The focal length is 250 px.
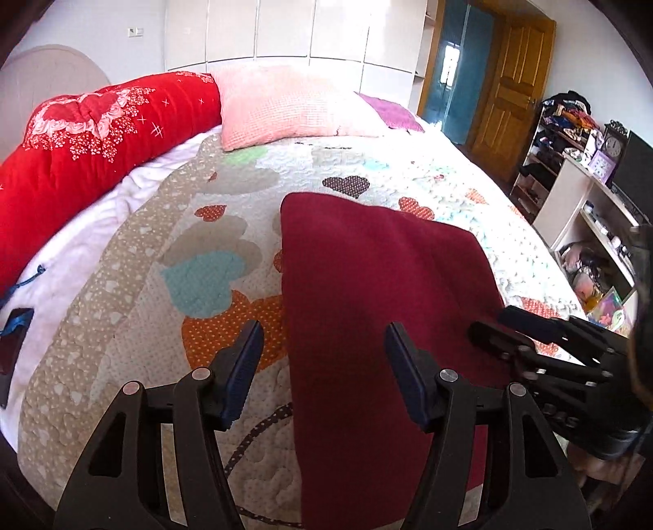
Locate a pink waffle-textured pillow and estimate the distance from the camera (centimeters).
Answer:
[285, 106], 43.8 centimeters

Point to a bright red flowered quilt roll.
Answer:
(94,138)

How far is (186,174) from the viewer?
382mm

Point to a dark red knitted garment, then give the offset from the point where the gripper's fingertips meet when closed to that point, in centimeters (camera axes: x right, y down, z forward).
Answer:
(379, 294), offset (3.7, -1.7, 3.0)

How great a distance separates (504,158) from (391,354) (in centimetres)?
284.9

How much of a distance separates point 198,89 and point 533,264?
0.819 metres

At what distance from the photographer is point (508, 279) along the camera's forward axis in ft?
0.886

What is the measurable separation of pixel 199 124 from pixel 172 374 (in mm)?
600

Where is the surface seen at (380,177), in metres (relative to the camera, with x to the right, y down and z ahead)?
(0.100, -0.155, 0.410)

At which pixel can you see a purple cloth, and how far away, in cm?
(391, 109), 75.8 cm

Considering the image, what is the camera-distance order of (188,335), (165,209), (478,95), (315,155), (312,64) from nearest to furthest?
1. (188,335)
2. (165,209)
3. (315,155)
4. (312,64)
5. (478,95)

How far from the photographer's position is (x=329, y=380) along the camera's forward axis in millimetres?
127

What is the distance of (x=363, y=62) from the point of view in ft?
4.738

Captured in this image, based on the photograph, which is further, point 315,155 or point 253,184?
point 315,155

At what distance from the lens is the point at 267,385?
16.6 cm

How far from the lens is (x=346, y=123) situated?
51.9 cm

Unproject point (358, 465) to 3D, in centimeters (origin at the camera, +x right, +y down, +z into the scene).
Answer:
(1.8, 10.2, 9.9)

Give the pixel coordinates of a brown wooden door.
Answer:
[514, 82]

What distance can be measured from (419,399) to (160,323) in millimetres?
215

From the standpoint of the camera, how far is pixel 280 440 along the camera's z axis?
140 mm

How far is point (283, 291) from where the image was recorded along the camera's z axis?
169 mm

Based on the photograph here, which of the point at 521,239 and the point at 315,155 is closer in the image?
the point at 521,239
